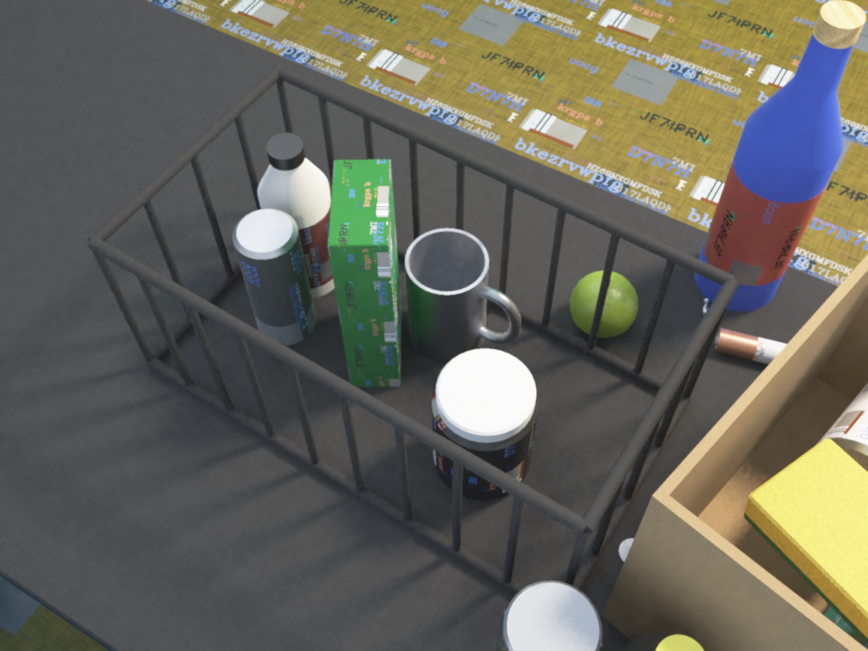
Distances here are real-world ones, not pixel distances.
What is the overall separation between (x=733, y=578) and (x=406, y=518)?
0.29 metres

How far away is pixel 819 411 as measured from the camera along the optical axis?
82.7cm

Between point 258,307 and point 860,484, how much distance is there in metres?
0.49

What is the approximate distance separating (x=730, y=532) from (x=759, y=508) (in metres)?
0.15

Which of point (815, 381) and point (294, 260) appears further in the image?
point (815, 381)

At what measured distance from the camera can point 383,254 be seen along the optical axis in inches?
27.36

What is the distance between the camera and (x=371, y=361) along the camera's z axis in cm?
81.4

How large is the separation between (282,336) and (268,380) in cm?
4.0

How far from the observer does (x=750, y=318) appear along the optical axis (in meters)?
0.89

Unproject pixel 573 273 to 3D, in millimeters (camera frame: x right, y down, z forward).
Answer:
(132, -49, 917)

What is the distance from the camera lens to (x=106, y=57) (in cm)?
109.8

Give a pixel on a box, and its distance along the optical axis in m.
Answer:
(366, 270), 0.710 m

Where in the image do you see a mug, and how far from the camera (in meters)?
[456, 312], 0.798 meters

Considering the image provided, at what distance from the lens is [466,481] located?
0.76m

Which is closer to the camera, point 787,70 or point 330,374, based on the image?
point 330,374

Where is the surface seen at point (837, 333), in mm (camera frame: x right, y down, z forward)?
(312, 6, 747)

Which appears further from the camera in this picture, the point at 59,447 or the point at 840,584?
the point at 59,447

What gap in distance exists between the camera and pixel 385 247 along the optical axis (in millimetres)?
687

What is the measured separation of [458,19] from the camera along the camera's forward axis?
2.17m
